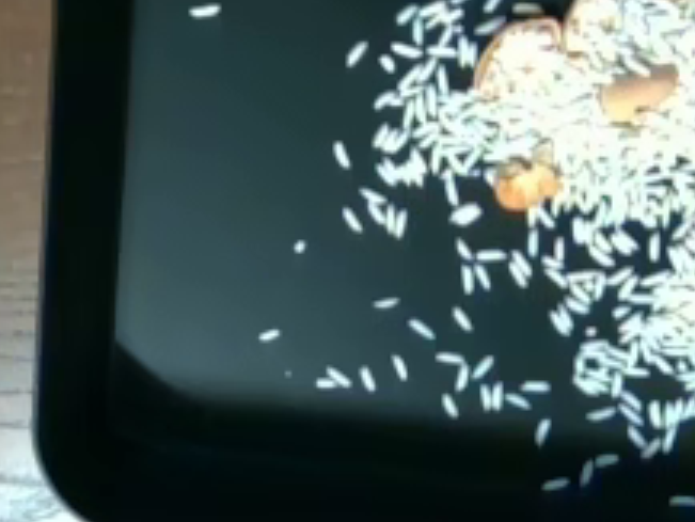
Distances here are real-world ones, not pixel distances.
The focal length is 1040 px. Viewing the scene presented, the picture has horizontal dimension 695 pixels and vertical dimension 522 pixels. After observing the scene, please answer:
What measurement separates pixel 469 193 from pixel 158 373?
86 mm

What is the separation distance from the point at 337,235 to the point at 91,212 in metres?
0.059

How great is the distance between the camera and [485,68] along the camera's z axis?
249mm

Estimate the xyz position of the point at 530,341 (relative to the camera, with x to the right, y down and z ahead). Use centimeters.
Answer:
(4.1, 2.0, 26.2)

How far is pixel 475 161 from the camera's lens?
254mm

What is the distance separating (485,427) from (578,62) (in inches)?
3.43

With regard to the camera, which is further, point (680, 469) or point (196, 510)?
point (680, 469)

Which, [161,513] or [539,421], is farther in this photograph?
[539,421]

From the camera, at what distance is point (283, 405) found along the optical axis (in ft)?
0.861

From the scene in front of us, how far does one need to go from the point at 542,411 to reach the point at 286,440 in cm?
6.1

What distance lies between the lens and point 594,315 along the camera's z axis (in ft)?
0.858

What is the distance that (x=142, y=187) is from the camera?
0.828 ft

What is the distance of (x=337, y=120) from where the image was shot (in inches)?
9.92

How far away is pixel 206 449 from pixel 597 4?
0.136 m

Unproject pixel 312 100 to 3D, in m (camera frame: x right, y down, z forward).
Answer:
(-0.009, -0.037, 0.251)

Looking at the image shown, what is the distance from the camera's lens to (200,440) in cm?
26.3

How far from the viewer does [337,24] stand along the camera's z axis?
249mm

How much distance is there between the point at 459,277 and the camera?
25.9 cm

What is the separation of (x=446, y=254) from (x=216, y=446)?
74mm

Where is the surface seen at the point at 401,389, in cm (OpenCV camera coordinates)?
(1.2, 3.2, 26.3)
